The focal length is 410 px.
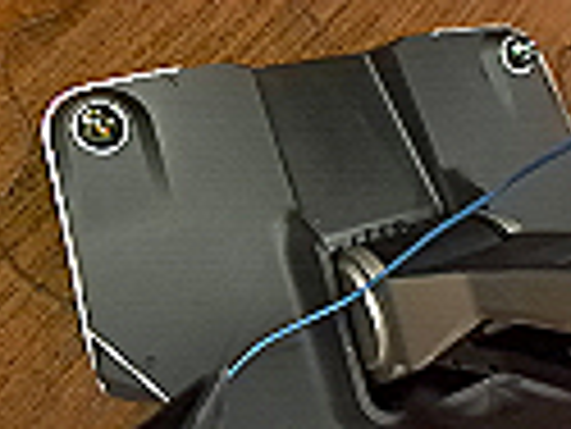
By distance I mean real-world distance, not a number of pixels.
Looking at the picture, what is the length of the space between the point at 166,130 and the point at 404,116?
11.74 inches

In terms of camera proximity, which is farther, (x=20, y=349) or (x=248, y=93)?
(x=20, y=349)

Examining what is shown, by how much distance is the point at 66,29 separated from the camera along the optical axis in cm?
66.3

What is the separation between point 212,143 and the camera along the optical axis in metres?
0.427

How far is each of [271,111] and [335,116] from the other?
0.081 meters

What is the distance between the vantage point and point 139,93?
1.367 feet

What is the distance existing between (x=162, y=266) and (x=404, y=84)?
0.368 metres

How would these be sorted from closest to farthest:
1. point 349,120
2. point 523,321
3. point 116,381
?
point 523,321 → point 116,381 → point 349,120

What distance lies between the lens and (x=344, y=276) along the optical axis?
0.374 m

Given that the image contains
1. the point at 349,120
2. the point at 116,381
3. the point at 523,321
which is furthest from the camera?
the point at 349,120

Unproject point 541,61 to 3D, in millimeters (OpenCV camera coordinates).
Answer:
(357, -214, 576)

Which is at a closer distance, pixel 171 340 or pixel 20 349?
pixel 171 340

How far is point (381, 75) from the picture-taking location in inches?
21.43

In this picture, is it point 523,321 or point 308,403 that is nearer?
point 523,321

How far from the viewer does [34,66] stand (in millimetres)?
631

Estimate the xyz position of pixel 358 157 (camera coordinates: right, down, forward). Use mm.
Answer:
(89, -70, 506)

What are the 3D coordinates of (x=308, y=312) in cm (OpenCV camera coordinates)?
(2.2, 9.5, 40.1)

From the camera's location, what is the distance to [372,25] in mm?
684

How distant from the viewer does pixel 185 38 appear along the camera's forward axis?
2.433ft

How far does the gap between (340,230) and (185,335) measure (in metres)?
0.198

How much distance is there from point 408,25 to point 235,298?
0.531 metres

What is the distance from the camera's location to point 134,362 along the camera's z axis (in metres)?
0.376

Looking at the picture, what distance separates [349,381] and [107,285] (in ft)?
0.787
